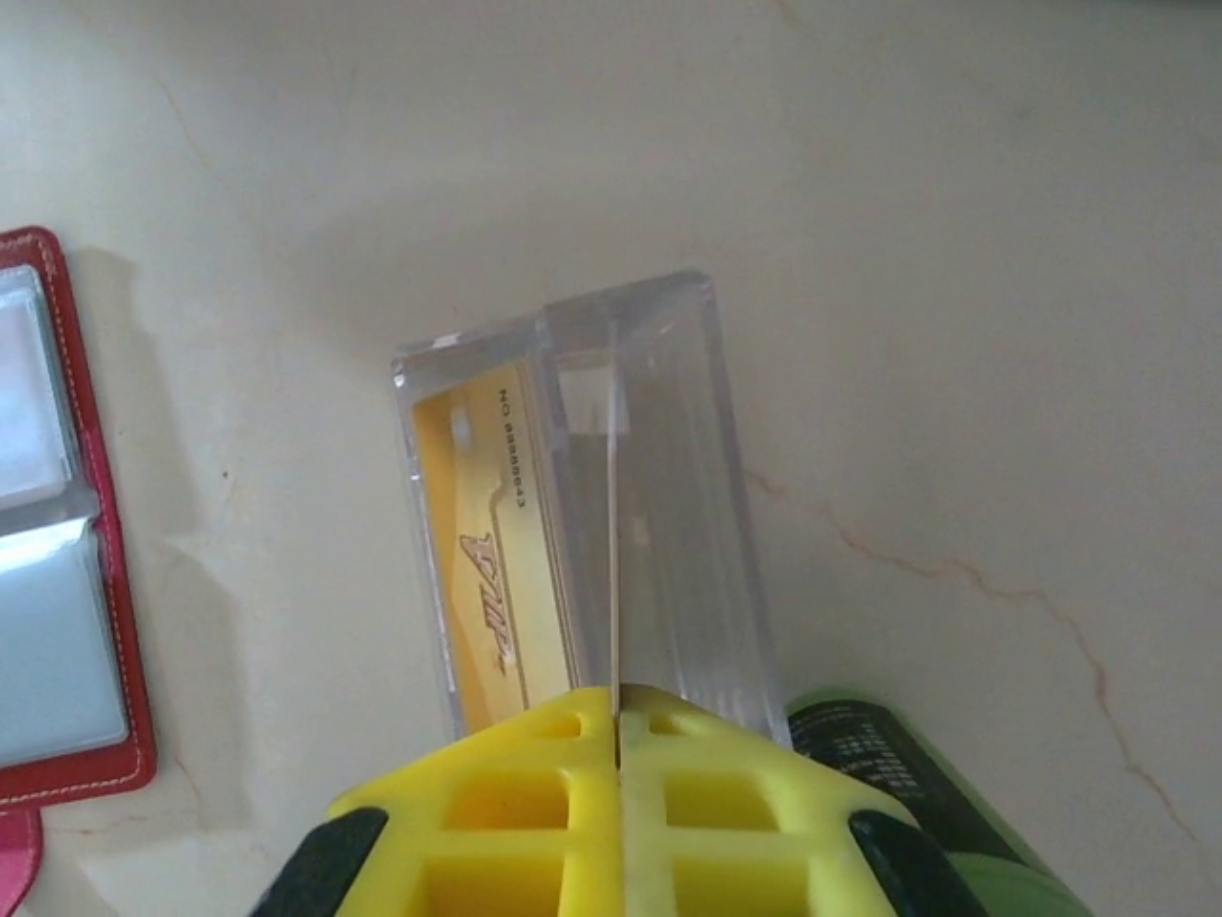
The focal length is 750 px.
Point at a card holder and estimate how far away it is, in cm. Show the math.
Location: (73, 702)
Endpoints: (77, 323), (77, 797)
Size in pixels = 797 - 323 = 474 px
Physical size ~ 12.9 cm
Distance from the camera = focal length * physical size / size in pixels = 750 * 12.9 / 474 = 20.4 cm
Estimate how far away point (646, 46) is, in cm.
19.7
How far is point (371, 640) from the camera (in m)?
0.20
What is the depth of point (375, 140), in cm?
20.3
